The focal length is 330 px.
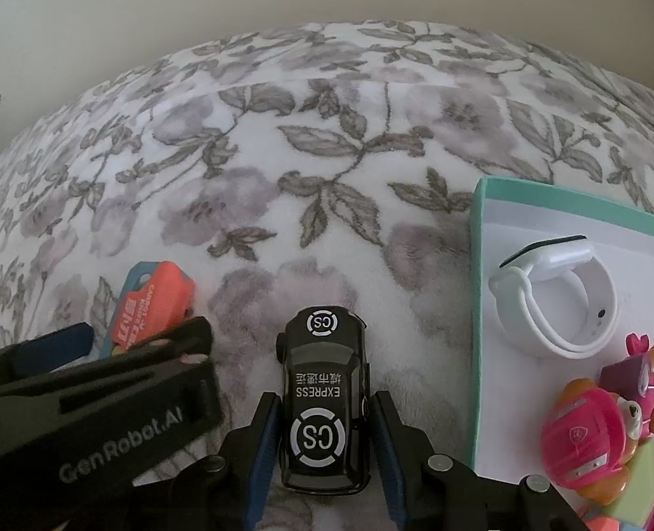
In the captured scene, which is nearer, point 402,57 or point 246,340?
point 246,340

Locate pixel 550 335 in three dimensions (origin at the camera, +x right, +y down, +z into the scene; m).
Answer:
(0.078, 0.021, 0.095)

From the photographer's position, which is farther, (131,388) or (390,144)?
(390,144)

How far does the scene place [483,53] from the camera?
0.237 metres

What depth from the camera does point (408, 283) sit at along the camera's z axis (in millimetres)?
140

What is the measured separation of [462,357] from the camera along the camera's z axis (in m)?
0.121

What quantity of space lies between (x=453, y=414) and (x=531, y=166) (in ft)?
0.488

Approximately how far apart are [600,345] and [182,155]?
265mm

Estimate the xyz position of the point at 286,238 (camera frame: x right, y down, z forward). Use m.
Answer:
(-0.020, -0.014, 0.162)

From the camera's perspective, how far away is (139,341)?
0.115 metres

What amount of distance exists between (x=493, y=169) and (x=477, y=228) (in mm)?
72

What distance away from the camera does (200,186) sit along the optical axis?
0.634ft

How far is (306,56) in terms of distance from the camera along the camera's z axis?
10.25 inches

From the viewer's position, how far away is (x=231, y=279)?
15.6cm

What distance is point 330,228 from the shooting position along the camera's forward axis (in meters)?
0.160

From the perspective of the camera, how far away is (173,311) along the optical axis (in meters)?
0.135

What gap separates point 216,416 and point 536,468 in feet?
0.392

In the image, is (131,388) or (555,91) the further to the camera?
(555,91)

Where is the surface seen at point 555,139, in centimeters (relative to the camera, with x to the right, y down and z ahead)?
(14.8, -8.9, 16.8)

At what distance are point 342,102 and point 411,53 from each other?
0.108 meters

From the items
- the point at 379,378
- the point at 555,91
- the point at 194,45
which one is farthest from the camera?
the point at 194,45

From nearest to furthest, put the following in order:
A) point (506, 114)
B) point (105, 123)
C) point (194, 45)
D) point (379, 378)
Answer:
point (379, 378), point (506, 114), point (105, 123), point (194, 45)

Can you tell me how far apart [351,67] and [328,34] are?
0.094m
